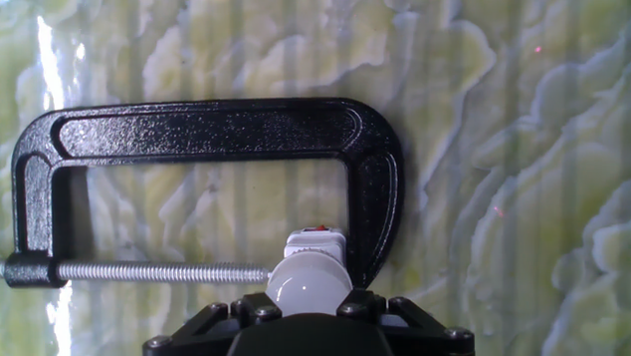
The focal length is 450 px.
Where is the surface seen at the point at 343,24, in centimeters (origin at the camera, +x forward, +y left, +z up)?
(32.7, -2.1, 11.2)

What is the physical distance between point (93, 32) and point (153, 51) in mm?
50

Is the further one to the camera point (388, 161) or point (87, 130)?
point (87, 130)

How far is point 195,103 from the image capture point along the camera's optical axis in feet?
1.081

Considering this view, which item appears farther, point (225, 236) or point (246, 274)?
point (225, 236)

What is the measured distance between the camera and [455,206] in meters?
0.329

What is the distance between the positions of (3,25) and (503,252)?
42.0 cm

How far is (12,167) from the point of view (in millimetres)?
345

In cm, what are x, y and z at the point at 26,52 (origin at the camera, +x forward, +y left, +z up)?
(35.3, 22.6, 9.8)

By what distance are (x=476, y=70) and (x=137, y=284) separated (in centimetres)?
30.4

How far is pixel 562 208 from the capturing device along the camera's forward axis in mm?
322

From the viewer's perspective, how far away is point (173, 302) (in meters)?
0.356

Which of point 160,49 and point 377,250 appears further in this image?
point 160,49

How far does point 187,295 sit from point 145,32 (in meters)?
0.204

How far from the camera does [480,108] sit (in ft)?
1.057

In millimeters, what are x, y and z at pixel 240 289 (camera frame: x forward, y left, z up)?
(350, 58, -86)

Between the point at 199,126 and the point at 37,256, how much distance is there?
157mm

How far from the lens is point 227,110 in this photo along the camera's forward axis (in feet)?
1.072

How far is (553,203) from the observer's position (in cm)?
32.2

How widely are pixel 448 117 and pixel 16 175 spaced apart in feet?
1.072

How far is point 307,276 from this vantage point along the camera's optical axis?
24.3cm
